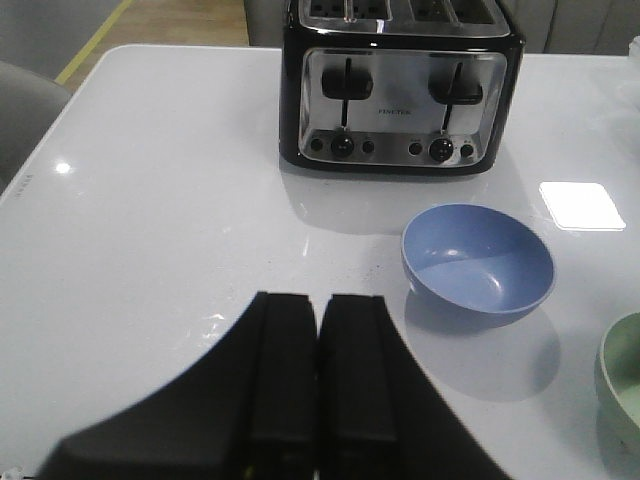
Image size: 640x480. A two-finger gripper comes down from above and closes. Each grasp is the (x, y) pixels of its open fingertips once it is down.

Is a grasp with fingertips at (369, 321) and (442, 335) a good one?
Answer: No

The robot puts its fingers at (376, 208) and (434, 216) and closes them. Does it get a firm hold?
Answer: No

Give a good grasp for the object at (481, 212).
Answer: [[493, 302], [501, 360]]

